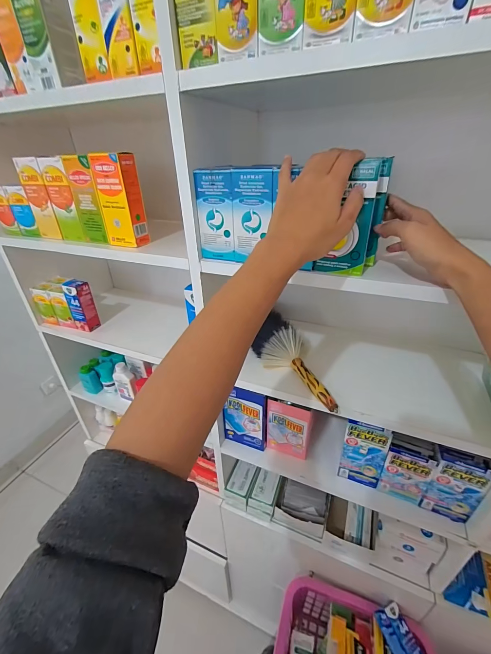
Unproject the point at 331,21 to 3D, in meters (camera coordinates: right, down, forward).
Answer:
(0.079, -0.281, 0.265)

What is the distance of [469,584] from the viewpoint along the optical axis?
58.3 cm

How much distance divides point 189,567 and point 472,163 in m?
1.41

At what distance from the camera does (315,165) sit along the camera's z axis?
11.42 inches

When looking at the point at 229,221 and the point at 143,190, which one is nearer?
the point at 229,221

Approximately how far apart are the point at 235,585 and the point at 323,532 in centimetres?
74.0

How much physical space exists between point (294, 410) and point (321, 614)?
56.7 cm

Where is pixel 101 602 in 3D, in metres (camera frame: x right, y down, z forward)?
(-0.068, 0.129, 0.135)

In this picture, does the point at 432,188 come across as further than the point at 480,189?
Yes

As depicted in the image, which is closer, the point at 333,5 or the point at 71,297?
the point at 333,5

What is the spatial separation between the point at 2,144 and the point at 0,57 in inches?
8.47

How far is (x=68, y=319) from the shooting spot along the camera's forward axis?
692 millimetres

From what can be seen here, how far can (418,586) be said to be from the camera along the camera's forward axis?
60.4 cm

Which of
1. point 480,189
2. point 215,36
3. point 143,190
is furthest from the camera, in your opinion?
point 143,190

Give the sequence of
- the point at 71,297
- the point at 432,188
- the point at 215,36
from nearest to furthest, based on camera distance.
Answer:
1. the point at 215,36
2. the point at 432,188
3. the point at 71,297

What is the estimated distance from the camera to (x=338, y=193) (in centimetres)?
27.5

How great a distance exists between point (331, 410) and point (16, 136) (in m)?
0.83

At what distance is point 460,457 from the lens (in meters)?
0.47

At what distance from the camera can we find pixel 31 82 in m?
0.42

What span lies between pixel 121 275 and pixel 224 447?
0.60 meters

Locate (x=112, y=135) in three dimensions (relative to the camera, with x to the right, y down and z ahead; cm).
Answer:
(-34.2, -49.3, 74.3)

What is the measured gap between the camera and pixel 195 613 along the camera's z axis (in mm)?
1028

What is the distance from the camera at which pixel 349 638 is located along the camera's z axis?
61.1 centimetres
